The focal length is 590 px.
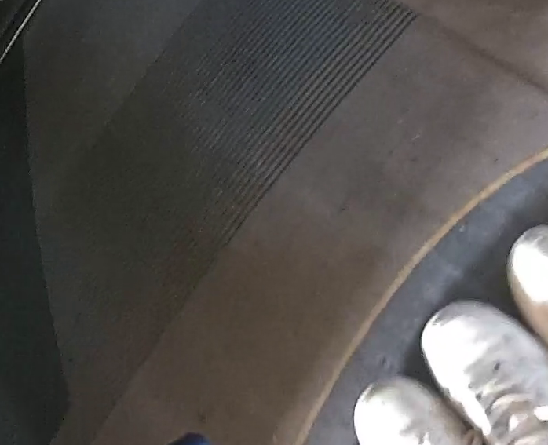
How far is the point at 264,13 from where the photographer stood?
801mm

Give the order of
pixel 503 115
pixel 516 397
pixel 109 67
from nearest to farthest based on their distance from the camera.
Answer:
pixel 516 397, pixel 503 115, pixel 109 67

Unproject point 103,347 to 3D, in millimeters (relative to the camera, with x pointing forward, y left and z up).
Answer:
(780, 244, -164)

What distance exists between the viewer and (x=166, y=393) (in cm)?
72.1

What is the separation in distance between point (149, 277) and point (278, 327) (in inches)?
8.07

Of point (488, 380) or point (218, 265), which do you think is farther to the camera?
point (218, 265)

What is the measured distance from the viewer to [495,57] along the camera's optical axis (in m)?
0.640

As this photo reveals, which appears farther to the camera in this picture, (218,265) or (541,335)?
(218,265)

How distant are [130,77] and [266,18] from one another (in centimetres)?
23.4

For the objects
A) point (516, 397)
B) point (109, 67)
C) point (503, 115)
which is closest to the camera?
point (516, 397)

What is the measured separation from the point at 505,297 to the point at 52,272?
653 millimetres

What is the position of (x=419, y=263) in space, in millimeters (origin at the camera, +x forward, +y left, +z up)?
(619, -158, -44)

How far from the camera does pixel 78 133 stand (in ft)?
2.950

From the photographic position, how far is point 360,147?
2.244ft

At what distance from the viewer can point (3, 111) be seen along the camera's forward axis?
101.1cm

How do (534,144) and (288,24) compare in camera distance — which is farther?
(288,24)

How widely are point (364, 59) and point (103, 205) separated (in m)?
0.421

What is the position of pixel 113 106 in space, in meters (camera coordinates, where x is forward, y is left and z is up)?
(0.879, 0.256, 0.184)

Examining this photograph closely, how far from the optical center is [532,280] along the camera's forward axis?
51.7 cm

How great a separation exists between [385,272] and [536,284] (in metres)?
0.176

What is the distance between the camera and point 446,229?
0.616 metres

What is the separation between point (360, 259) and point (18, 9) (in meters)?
0.855

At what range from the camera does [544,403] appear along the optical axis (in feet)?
1.536
